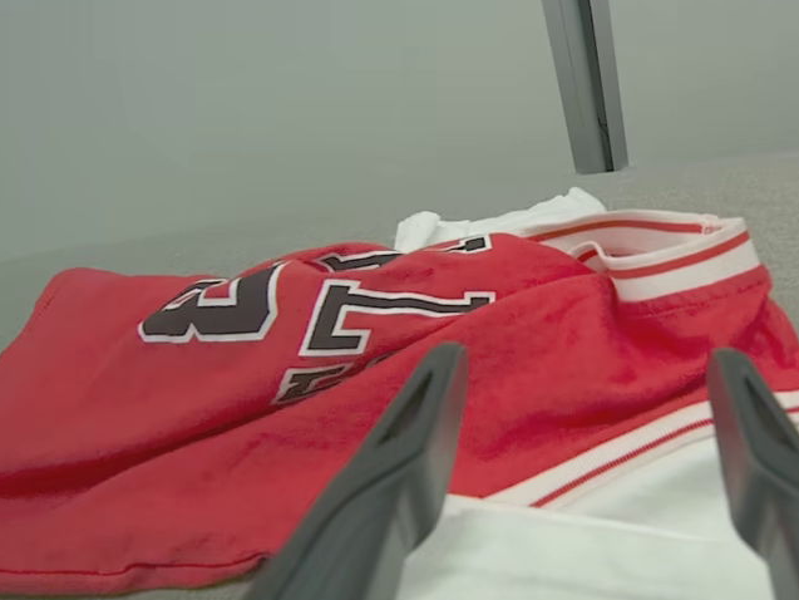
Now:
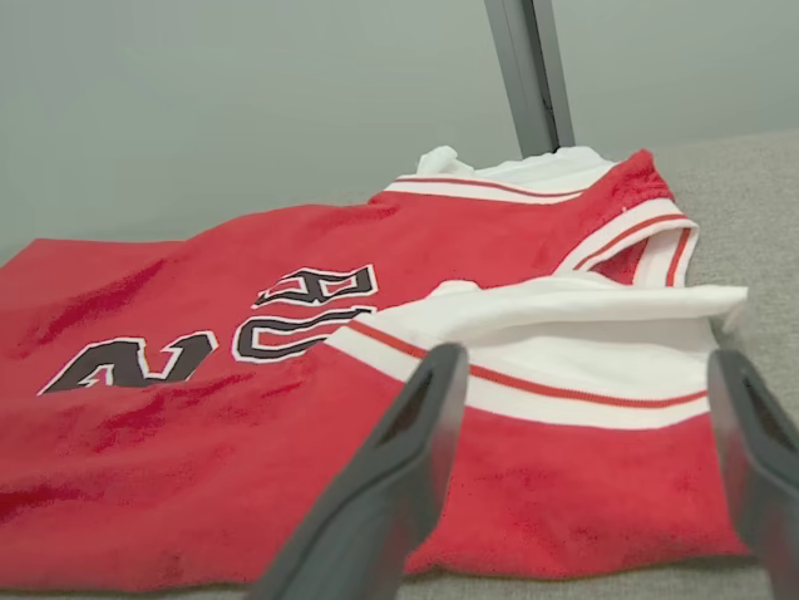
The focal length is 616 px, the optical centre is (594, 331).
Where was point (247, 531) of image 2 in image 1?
hidden
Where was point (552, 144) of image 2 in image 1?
[606, 164]
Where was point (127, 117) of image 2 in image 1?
[199, 126]
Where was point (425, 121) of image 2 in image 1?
[483, 134]
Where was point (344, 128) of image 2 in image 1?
[405, 140]
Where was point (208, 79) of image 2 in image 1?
[278, 92]
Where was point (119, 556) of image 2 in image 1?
[251, 525]
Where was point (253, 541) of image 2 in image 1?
hidden
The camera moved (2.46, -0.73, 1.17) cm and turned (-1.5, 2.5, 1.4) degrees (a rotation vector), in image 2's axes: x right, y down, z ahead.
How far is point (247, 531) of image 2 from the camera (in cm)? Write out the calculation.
Same point in image 1: hidden, so can't triangulate
Depth ≈ 17.1 cm
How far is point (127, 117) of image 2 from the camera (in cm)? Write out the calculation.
Same point in image 1: (199, 126)
Lens distortion: too large to triangulate
Depth ≈ 70.1 cm
